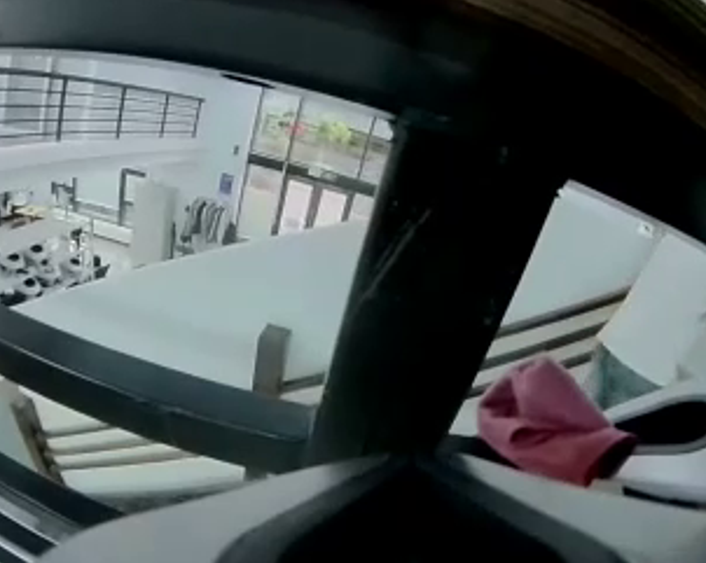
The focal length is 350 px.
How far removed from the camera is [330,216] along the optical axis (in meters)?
7.288

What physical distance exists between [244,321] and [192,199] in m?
6.484

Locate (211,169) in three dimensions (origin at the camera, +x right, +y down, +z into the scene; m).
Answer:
(-2.939, -2.292, 6.999)

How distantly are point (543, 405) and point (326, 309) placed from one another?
1529 mm

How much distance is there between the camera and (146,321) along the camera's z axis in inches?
70.42

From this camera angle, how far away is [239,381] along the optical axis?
1834 millimetres

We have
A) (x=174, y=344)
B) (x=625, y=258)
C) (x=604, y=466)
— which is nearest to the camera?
(x=604, y=466)

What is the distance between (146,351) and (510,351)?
76.69 inches

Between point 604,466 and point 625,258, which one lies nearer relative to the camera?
point 604,466

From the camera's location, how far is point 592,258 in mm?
1431

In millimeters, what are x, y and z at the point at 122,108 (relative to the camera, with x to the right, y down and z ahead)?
(-3540, -2581, 4682)

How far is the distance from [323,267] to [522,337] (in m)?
1.016

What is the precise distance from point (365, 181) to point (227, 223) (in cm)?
299.7

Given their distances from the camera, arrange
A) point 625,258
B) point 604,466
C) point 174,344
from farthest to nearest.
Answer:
1. point 174,344
2. point 625,258
3. point 604,466

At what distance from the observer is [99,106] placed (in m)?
4.256

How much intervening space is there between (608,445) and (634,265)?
5.980ft

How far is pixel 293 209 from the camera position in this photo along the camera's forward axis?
24.013 feet

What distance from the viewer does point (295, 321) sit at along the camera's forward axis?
5.560 ft

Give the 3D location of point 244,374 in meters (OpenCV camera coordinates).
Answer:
(-0.579, 0.488, 1.819)

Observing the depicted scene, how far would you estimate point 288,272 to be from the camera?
1.624m

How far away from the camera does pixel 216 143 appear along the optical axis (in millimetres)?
6835

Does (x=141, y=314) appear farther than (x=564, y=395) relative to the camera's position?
Yes

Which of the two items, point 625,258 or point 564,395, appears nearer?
point 564,395
